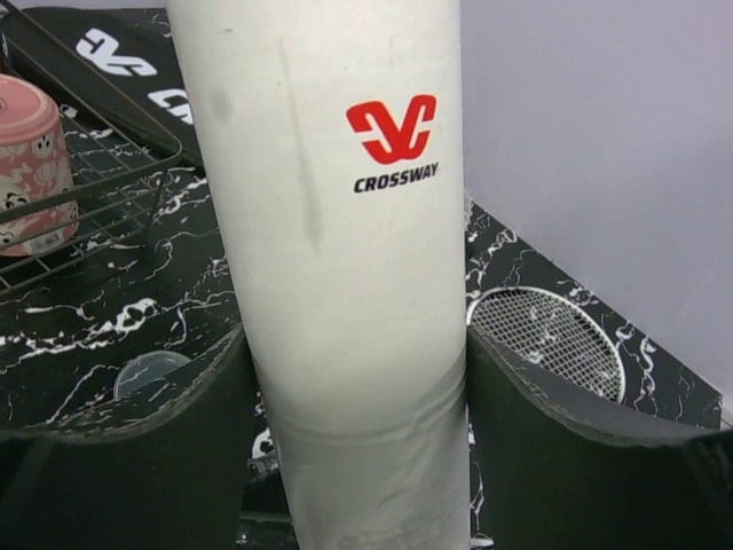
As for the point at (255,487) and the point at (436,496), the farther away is the point at (255,487).
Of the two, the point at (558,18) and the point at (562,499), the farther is the point at (558,18).
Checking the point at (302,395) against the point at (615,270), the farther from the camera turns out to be the point at (615,270).
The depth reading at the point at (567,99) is fifty-nine centimetres.
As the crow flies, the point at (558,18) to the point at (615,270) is thirty-five centimetres.
